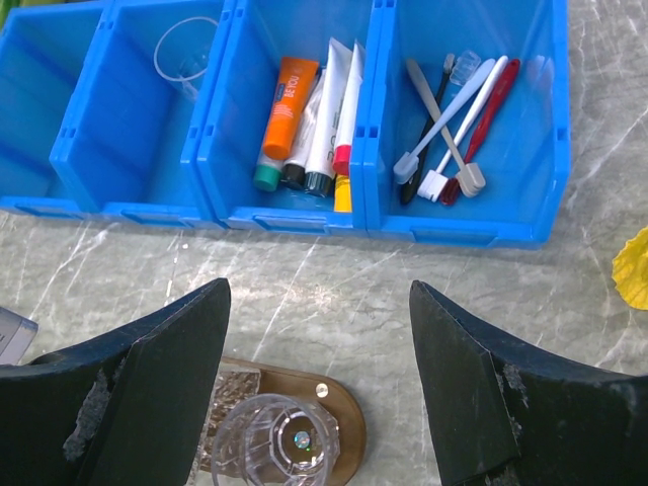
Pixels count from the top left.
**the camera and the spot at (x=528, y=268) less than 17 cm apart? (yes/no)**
no

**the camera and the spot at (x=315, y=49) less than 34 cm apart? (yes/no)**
no

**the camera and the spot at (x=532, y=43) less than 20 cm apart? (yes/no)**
no

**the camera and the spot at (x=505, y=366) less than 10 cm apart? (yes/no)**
yes

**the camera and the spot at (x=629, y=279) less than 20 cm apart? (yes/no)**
no

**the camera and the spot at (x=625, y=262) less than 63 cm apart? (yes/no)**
yes

